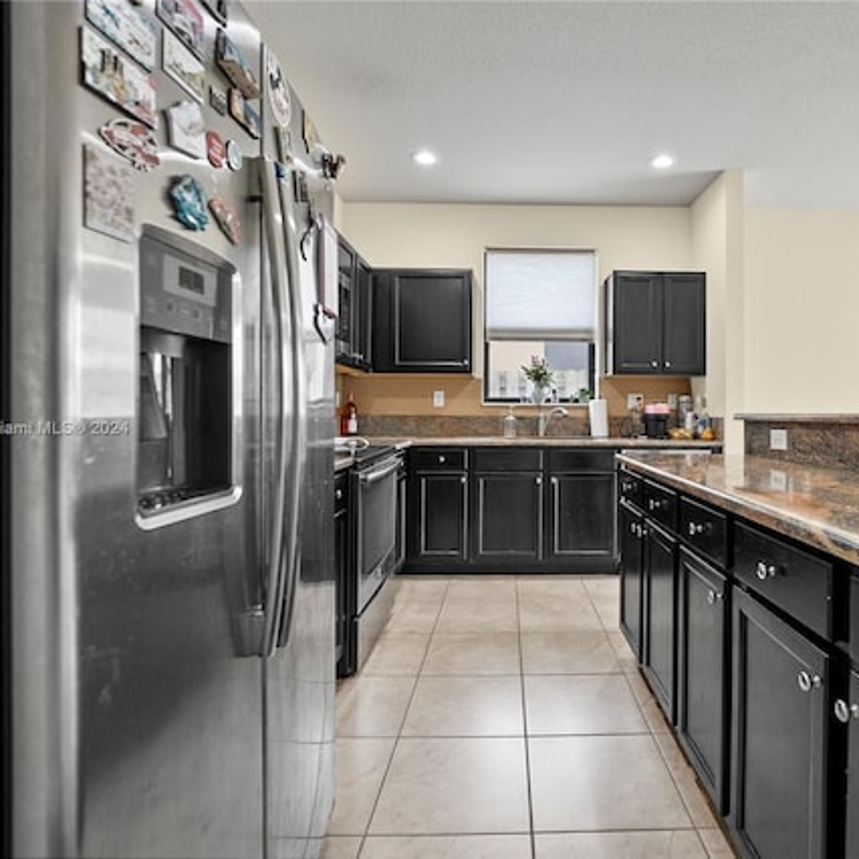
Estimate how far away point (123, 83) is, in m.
0.748
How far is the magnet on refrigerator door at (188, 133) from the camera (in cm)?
88.9
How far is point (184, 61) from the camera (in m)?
0.886
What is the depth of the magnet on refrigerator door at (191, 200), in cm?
89.3
